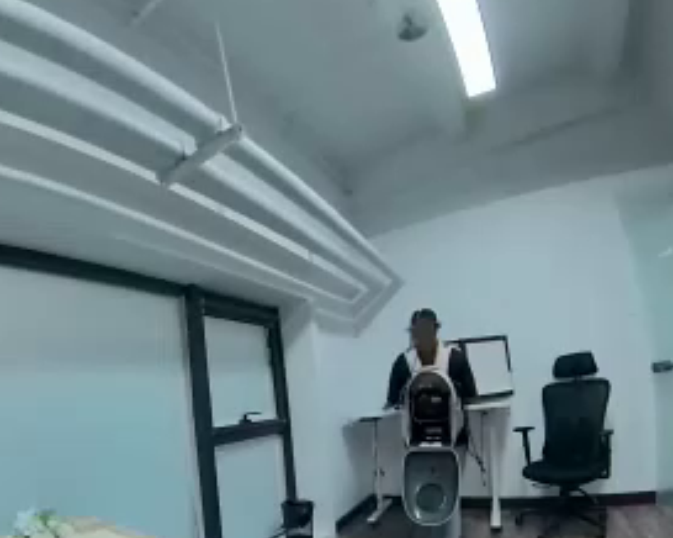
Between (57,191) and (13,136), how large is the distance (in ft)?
0.86

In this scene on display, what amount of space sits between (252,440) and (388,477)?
1284 millimetres

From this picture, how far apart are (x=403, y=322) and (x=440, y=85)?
1.90 meters

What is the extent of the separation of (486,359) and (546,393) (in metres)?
0.50

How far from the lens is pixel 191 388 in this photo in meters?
1.84

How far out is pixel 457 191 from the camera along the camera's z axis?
3479 millimetres

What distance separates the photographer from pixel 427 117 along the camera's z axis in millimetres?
3430

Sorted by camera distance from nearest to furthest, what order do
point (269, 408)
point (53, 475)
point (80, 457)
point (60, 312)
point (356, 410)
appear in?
point (53, 475) < point (80, 457) < point (60, 312) < point (269, 408) < point (356, 410)

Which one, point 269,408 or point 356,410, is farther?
point 356,410

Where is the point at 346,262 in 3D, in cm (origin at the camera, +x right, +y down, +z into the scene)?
(7.0, -4.4, 278.6)

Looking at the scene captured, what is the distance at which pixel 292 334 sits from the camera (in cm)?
272.3

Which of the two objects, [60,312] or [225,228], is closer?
[60,312]

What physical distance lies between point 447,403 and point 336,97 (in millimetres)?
2316

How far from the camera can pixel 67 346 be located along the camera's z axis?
1.26m

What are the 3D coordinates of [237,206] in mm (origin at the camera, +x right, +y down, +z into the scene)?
(-453, -313, 1801)

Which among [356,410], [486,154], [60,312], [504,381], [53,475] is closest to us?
[53,475]

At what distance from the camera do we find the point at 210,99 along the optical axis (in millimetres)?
2278

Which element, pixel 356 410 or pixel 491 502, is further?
pixel 356 410

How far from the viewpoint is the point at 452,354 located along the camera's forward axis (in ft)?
7.82

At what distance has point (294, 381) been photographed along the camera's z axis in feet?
8.57

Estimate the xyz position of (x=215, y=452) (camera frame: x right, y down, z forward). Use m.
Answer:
(-0.640, 1.019, 1.841)

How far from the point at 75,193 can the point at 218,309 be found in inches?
45.06

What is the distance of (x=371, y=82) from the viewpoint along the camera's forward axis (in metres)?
2.95
